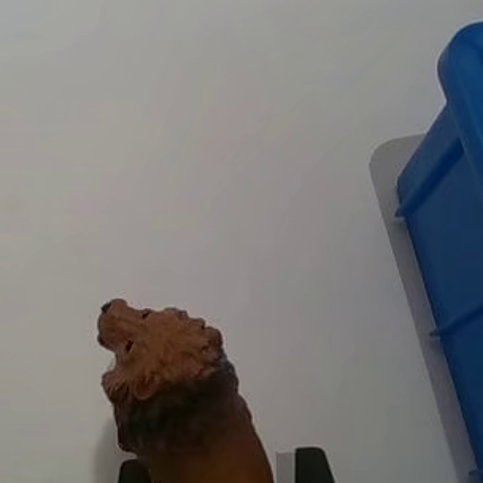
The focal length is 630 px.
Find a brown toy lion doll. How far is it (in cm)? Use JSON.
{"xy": [181, 417], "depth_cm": 14.0}
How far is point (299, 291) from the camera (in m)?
0.222
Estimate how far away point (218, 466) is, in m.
0.147
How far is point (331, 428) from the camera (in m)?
0.206
